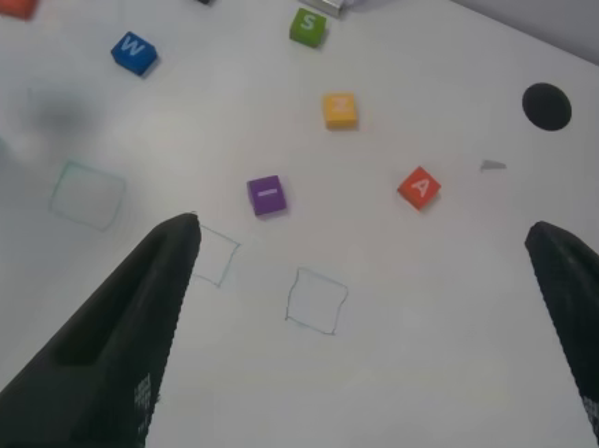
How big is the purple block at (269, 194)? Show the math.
True size ≈ 3.0 cm
Edge pixels: (251, 199), (283, 191)
Apparent size = √((283 - 251)² + (199 - 191)²) = 33 px
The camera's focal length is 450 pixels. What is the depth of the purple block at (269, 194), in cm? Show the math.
Distance from the camera = focal length × true size / apparent size = 450 × 3.0 / 33 = 40.9 cm
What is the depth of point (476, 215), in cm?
45.3
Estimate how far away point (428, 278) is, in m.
0.43
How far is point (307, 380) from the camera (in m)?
0.39
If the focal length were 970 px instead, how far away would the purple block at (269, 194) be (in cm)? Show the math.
Distance from the camera = focal length × true size / apparent size = 970 × 3.0 / 33 = 88.2 cm
